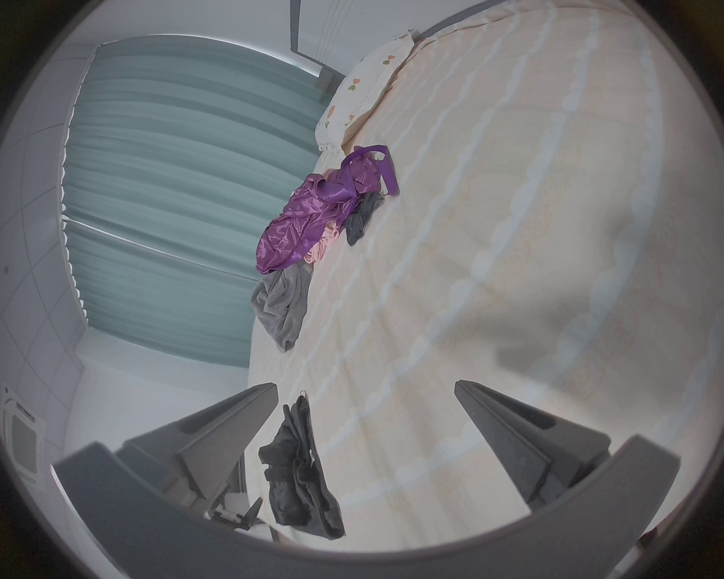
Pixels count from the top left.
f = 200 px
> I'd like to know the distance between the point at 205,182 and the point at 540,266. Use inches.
Around 69.8 in.
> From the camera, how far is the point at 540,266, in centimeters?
Around 9.3 cm.
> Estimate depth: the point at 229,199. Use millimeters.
Around 1223 mm.
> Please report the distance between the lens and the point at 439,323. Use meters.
Around 0.148 m.
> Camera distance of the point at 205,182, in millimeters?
Around 1080 mm.
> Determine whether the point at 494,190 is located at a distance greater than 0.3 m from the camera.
No.
